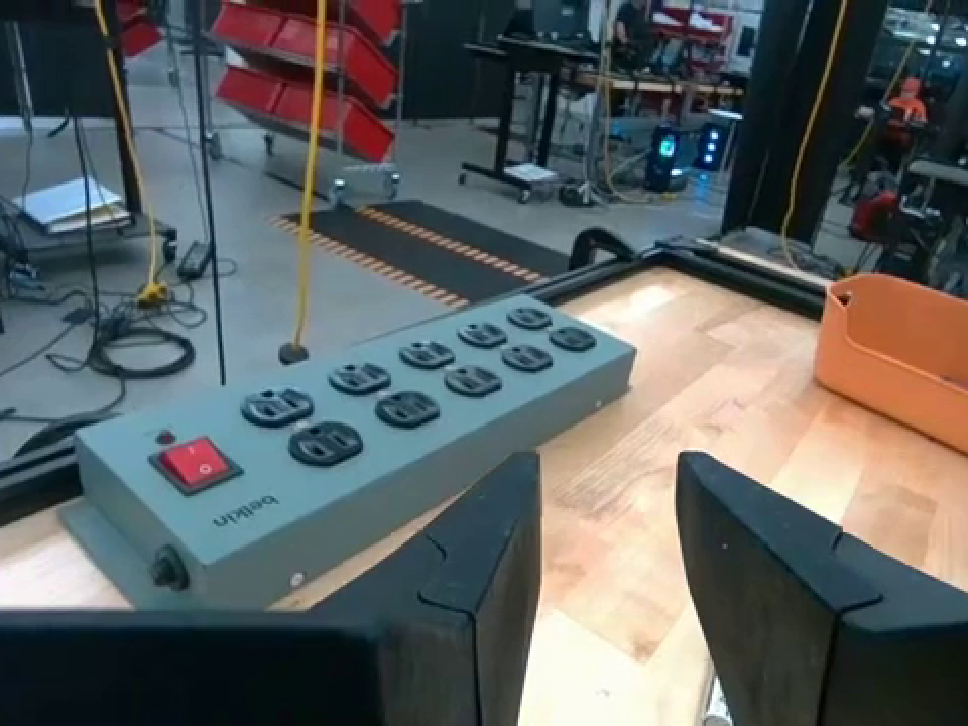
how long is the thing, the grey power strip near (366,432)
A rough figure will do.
roughly 0.32 m
